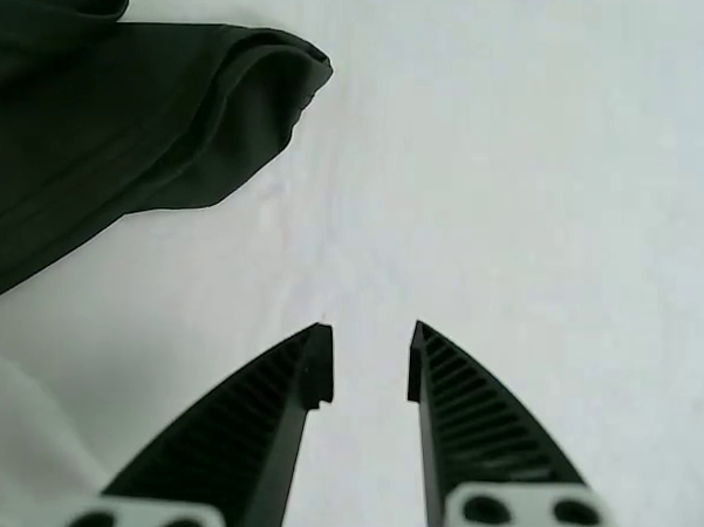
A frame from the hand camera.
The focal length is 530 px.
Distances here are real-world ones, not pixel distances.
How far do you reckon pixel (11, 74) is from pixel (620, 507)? approximately 31.1 centimetres
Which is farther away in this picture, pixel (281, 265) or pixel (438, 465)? pixel (281, 265)
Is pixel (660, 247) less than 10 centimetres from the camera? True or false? false
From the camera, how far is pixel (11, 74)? approximately 18.8 centimetres
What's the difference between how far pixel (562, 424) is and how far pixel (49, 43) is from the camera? approximately 5.0 centimetres
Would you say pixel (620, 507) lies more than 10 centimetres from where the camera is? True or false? true
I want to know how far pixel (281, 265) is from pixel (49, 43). approximately 11.7 centimetres
